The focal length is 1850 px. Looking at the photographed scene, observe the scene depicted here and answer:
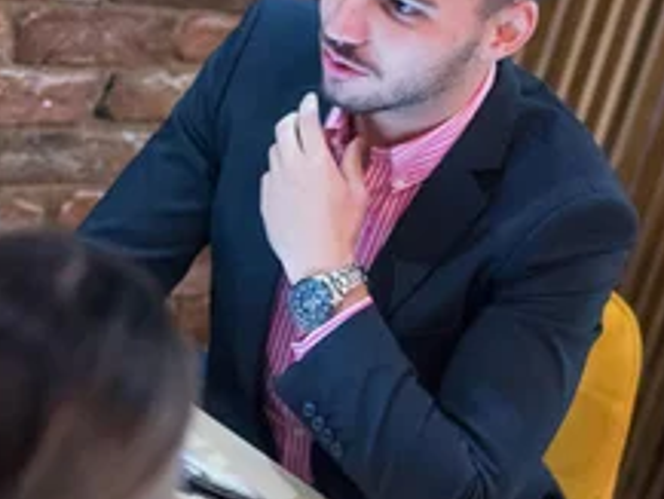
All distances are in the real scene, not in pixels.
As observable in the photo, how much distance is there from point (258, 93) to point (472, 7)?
0.91ft

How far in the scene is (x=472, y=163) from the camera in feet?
6.78

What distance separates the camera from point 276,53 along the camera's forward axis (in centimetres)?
217

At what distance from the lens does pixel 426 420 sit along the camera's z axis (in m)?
1.86

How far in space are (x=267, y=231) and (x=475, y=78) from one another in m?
0.30

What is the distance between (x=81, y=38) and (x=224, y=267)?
48 centimetres

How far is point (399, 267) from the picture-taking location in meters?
2.06

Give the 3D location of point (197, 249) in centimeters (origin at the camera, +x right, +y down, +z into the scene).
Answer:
(-16, 0, 220)

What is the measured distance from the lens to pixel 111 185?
95.4 inches

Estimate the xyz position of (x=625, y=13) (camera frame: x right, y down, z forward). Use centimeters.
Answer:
(47, -38, 300)

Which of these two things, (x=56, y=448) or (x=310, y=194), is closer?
(x=56, y=448)

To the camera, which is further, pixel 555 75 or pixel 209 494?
pixel 555 75

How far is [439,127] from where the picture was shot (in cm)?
209

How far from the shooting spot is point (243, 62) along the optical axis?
218 centimetres

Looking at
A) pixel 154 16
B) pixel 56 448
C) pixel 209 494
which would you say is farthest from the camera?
pixel 154 16

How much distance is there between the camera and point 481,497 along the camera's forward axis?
1.89 metres

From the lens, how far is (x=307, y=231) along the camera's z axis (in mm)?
1926

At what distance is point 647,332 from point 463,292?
4.57ft

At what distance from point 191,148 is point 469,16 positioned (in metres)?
0.37

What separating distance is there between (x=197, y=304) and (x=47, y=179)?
0.36 m

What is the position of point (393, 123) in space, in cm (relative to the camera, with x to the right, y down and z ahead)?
(7, -14, 212)

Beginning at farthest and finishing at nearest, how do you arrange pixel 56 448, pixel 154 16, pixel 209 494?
pixel 154 16
pixel 209 494
pixel 56 448

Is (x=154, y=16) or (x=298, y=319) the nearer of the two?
(x=298, y=319)
